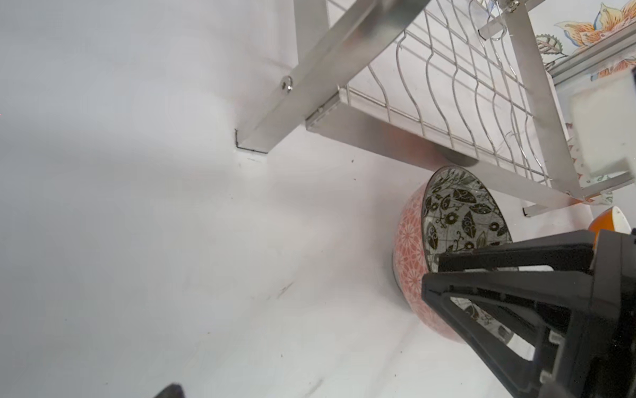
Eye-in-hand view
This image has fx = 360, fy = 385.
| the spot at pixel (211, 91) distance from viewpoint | 21.3 cm. |
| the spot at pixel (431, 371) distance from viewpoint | 25.1 cm. |
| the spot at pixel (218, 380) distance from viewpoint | 17.2 cm. |
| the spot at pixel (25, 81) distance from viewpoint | 16.5 cm. |
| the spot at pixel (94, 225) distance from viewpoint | 16.3 cm. |
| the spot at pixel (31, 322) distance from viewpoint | 14.4 cm. |
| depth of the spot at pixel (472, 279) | 15.0 cm. |
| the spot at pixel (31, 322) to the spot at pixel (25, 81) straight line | 9.1 cm. |
